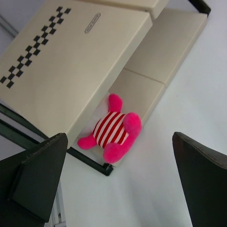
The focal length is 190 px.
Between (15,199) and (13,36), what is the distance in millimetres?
738

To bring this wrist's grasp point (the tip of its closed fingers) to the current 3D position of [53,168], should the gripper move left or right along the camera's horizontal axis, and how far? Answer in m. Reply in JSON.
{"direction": "left", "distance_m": 0.044}

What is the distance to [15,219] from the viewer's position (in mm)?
81

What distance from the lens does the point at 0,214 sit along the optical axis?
0.233 ft

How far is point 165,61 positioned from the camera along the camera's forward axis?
47.1 cm

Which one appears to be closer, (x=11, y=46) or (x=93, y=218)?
(x=11, y=46)

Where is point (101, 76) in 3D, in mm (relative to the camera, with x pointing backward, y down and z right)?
(-254, -52, -16)

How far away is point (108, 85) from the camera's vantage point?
0.861 ft

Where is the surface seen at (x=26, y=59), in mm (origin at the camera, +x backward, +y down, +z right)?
(-333, -96, -157)

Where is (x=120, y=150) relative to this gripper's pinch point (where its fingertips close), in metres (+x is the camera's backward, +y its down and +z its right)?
(-0.211, 0.052, 0.010)

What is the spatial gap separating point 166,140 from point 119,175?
137mm

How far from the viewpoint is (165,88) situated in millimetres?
460

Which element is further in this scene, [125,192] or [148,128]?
[148,128]

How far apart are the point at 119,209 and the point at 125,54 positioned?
32.3cm

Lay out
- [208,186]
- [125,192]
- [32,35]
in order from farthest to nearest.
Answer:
[125,192], [32,35], [208,186]

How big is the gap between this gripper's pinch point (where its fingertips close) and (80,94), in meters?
0.124

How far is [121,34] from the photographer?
27.1cm

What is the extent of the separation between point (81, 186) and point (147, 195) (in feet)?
0.528

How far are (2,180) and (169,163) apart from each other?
0.376 metres

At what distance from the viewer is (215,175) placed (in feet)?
0.266

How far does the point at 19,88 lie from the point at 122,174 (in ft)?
0.913

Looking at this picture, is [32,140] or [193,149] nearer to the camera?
[193,149]

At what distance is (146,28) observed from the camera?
0.904 feet

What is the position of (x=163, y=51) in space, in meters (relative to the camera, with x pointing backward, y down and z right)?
(-0.484, -0.163, 0.133)

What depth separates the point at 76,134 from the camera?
0.248 meters

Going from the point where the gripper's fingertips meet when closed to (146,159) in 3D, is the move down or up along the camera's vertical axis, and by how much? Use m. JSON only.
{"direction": "down", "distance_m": 0.085}

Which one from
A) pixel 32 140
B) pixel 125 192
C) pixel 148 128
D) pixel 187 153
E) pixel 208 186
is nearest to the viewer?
pixel 208 186
